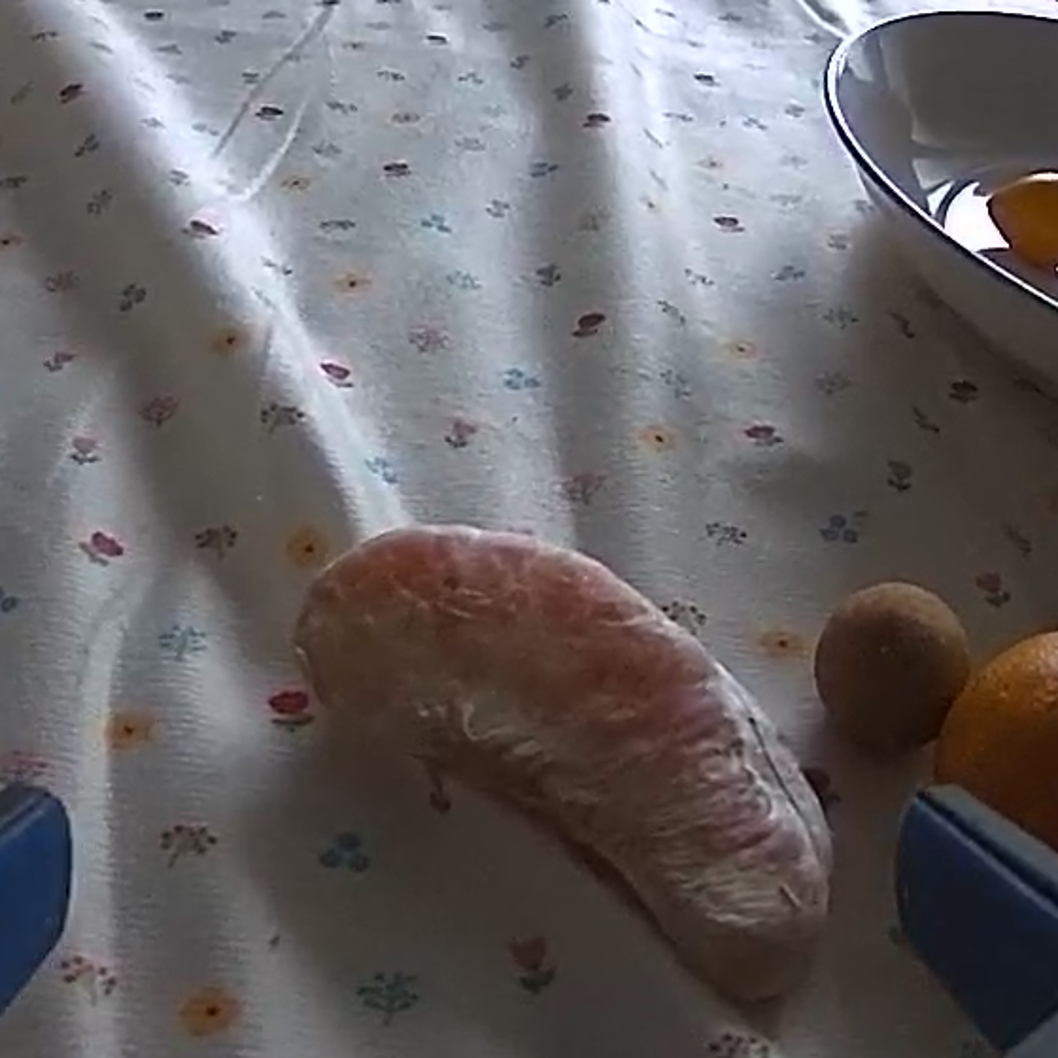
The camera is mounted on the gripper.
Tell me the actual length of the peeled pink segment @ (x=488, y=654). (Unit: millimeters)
Approximately 85 mm.
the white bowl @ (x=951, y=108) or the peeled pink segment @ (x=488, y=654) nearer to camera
The peeled pink segment.
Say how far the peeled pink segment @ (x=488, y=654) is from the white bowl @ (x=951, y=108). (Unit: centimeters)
Roughly 24.6 cm.
